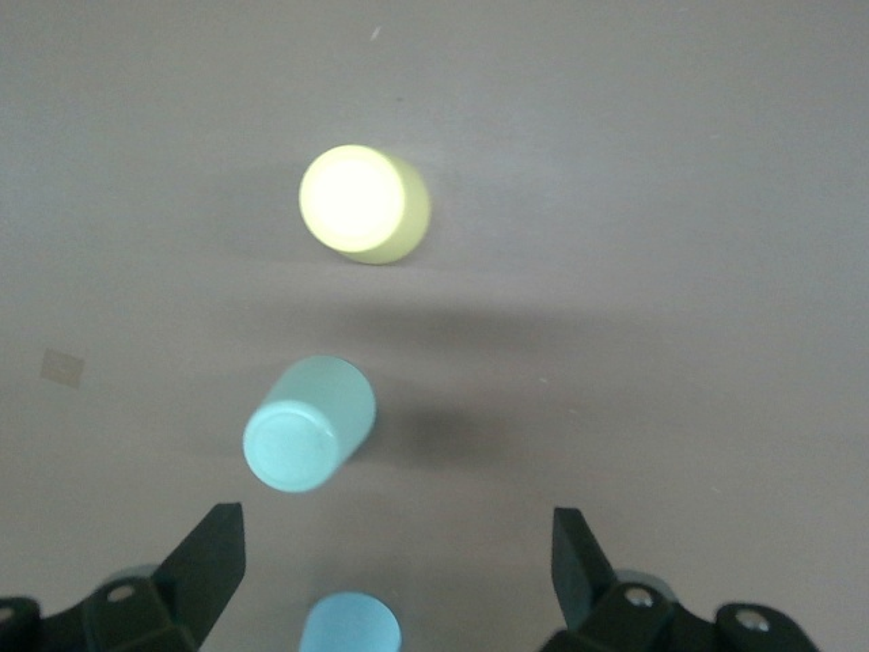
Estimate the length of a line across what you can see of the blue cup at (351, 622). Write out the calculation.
Actual span ≈ 6.9 cm
Edge pixels: (306, 622), (398, 622)
Apparent span = 398 - 306 = 92 px
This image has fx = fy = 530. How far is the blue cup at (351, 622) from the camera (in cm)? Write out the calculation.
Depth = focal length * actual span / apparent span = 530 * 6.9 / 92 = 39.8 cm
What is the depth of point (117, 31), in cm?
34.6
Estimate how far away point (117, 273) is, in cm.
37.2
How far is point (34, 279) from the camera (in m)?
0.374
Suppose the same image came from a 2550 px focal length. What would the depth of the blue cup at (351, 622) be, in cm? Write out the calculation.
Depth = focal length * actual span / apparent span = 2550 * 6.9 / 92 = 191.2 cm
